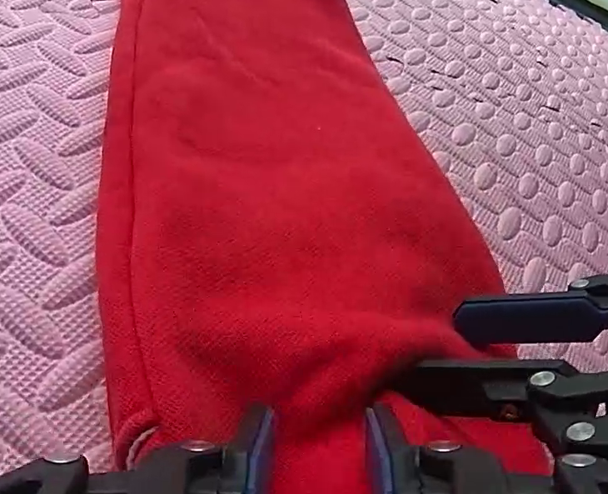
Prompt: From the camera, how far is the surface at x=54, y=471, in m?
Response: The surface at x=54, y=471 has a depth from the camera of 0.089 m.

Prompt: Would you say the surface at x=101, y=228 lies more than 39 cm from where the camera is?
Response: No

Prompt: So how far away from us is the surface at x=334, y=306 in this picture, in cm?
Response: The estimated depth of the surface at x=334, y=306 from the camera is 19.6 cm.

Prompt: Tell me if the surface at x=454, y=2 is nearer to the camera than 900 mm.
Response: Yes

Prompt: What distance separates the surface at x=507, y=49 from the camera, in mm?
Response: Seen from the camera, the surface at x=507, y=49 lies at a depth of 523 mm.

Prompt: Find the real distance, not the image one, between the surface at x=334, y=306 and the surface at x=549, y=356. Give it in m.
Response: The segment joining the surface at x=334, y=306 and the surface at x=549, y=356 has a length of 0.145 m.

